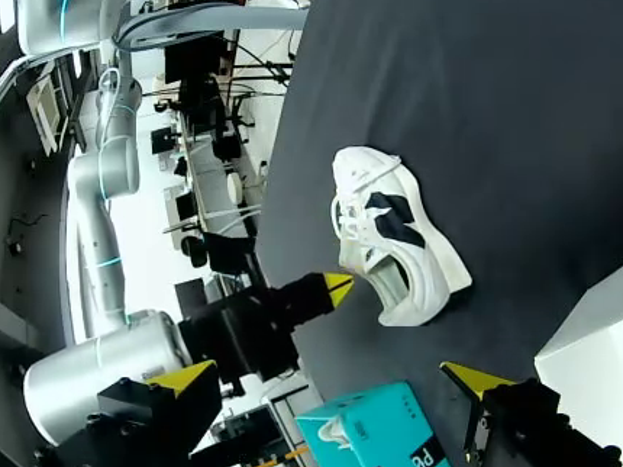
Which one is more distant from the lens: the shoe @ 394,248 or the teal shoebox?
1. the teal shoebox
2. the shoe
Answer:
1
teleop here, will the shoe @ 394,248 fit between the pads at 3.2 inches open?
1. Yes
2. No
Answer:
2
How far apart, point to point, are the teal shoebox @ 378,454 and the shoe @ 394,248?
1. 9.0 inches
2. 14.5 inches
3. 37.7 inches
4. 23.4 inches
Answer:
2
